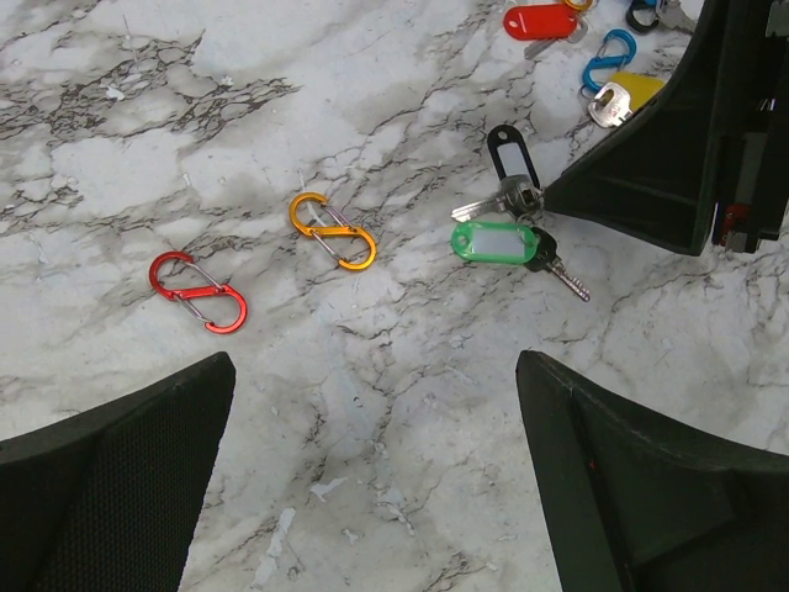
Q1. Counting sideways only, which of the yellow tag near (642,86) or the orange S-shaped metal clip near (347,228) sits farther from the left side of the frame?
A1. The yellow tag.

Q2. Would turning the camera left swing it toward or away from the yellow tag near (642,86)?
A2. Away from.

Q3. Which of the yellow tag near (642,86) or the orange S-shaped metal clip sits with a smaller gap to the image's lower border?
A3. The orange S-shaped metal clip.

